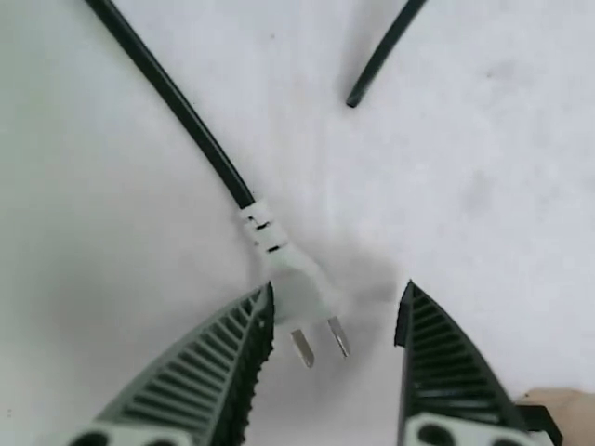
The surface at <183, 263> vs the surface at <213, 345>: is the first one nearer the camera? no
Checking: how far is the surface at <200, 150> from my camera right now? approx. 12.9 centimeters
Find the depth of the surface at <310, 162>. approx. 12.7 centimeters
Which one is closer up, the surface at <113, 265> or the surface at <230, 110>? the surface at <230, 110>
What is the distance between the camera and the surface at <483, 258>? approx. 13.9 centimeters
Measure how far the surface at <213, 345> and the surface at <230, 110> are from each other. approx. 6.5 centimeters
